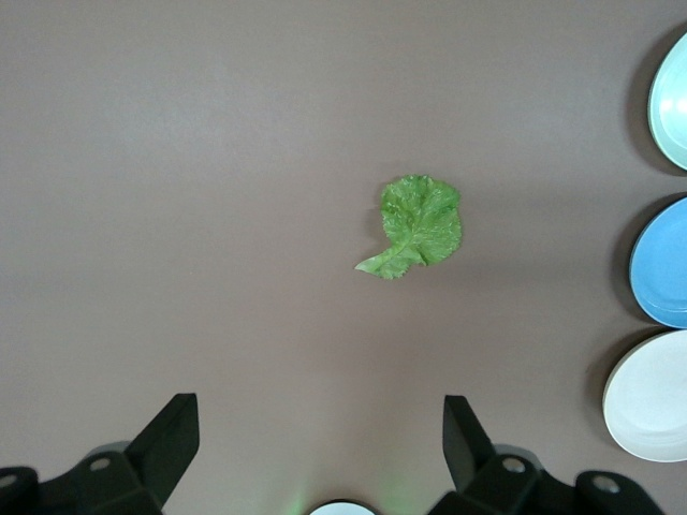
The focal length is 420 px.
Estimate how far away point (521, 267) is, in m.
0.598
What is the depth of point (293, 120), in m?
0.549
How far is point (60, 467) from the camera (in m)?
0.680
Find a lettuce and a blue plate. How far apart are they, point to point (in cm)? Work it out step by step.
Lettuce: pixel (421, 219), depth ≈ 56.9 cm
Blue plate: pixel (659, 254), depth ≈ 58.5 cm
Gap across the image ≈ 34.5 cm
Depth gap = 58.5 − 56.9 = 1.6 cm
Total distance = √(gap across the image² + depth gap²) = √(34.5² + 1.6²) = 34.5 cm
